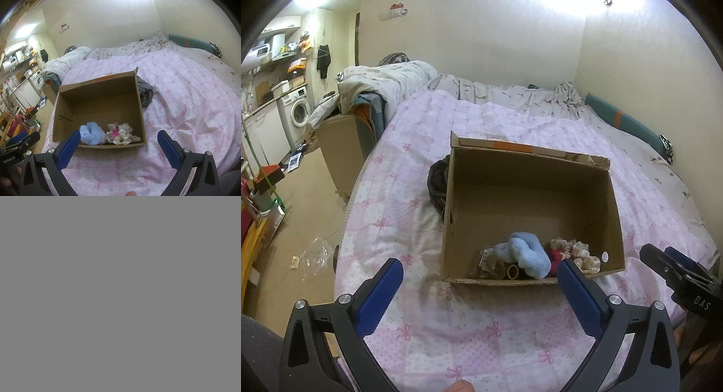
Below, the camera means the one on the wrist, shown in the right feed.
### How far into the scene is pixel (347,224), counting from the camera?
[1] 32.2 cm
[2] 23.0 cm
[1] 32.2 cm

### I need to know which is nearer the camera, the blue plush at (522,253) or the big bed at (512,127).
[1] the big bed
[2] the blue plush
[2] the blue plush

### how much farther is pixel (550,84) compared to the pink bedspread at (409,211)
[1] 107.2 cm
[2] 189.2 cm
[1] 107.2 cm

